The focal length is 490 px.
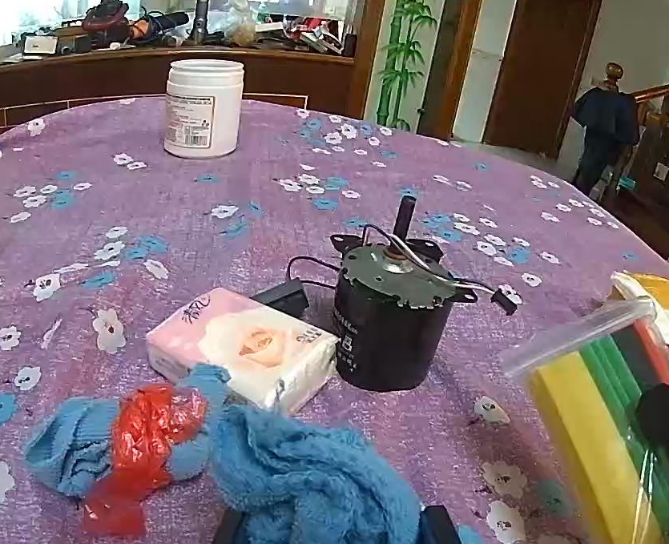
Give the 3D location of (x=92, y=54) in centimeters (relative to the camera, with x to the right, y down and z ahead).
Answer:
(-57.8, -57.1, 103.3)

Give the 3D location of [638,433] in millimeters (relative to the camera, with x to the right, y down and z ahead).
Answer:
(104, 49, 138)

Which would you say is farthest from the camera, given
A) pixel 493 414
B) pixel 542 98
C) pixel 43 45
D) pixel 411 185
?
pixel 542 98

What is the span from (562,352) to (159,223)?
0.310 meters

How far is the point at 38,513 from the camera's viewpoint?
0.144m

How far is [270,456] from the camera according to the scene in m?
0.103

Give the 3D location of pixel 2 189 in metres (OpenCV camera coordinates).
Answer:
(-0.331, -0.104, 0.414)

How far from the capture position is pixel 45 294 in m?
0.264

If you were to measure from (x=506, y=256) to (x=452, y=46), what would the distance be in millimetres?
1068

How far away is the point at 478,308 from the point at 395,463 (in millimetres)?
156

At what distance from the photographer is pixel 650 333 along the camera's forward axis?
0.515 feet

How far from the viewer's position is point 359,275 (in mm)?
229

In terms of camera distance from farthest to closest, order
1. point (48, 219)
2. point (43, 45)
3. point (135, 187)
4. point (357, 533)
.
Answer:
point (43, 45)
point (135, 187)
point (48, 219)
point (357, 533)

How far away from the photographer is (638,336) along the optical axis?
0.157 metres

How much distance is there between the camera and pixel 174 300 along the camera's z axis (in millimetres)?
278

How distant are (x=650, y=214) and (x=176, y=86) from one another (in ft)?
10.692

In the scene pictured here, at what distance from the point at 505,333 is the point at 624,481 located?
17.2cm

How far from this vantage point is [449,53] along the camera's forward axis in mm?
1277

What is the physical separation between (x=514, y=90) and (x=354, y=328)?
517.2 centimetres

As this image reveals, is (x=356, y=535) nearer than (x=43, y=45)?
Yes

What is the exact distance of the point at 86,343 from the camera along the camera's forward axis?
21.7 cm

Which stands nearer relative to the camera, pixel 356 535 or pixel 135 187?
pixel 356 535

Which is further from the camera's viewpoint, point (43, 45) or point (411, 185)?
point (43, 45)
